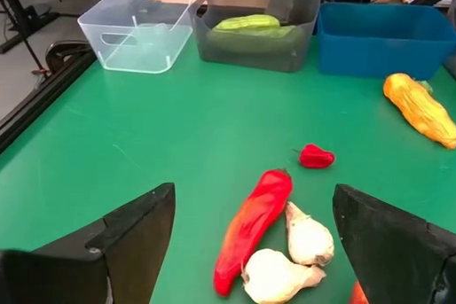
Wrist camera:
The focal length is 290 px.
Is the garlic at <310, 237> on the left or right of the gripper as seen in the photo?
right

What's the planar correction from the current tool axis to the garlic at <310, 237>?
right 56 millimetres and down 95 millimetres

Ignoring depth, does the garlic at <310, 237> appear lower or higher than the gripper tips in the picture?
lower

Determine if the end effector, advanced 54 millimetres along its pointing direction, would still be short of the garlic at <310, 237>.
yes

